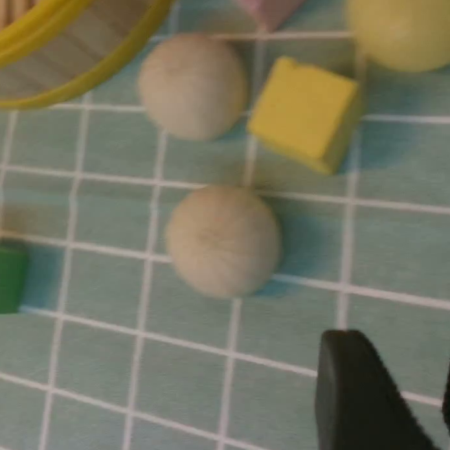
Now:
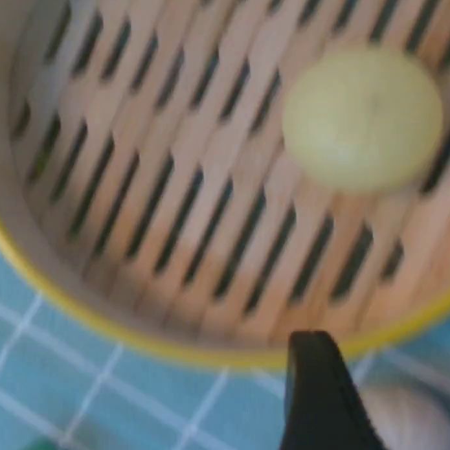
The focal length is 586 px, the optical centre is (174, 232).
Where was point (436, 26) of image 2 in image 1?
out of view
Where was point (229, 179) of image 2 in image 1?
out of view
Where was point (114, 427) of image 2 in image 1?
[22, 196]
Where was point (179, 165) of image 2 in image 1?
out of view
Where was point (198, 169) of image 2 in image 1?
out of view
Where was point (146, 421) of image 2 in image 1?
[41, 179]
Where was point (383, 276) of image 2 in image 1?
out of view
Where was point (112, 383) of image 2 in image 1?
[10, 164]
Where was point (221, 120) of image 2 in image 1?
out of view
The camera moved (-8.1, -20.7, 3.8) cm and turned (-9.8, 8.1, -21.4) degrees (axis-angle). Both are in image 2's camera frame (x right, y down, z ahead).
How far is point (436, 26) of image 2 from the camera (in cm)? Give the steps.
In image 1: out of view, so can't triangulate
Estimated depth ≈ 22.2 cm
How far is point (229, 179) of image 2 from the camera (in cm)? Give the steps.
In image 1: out of view, so can't triangulate
Estimated depth ≈ 24.0 cm
